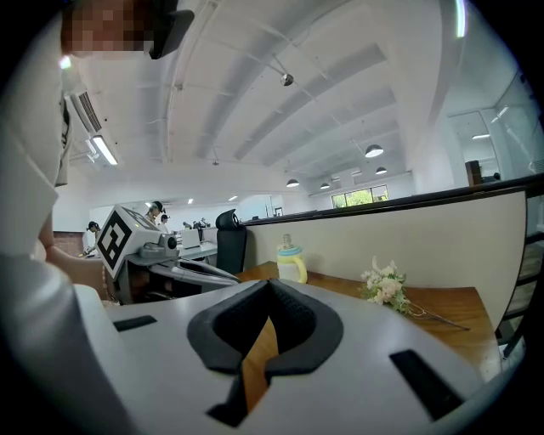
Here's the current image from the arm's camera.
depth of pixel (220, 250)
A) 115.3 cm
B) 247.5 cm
A
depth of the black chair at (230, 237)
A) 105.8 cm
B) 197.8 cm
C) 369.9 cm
A
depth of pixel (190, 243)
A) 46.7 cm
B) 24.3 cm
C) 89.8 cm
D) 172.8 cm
D
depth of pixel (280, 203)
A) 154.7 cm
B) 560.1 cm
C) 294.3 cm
B
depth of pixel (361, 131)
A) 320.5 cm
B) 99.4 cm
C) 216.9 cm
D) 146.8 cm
A
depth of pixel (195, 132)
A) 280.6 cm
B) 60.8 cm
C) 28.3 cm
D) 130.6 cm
A
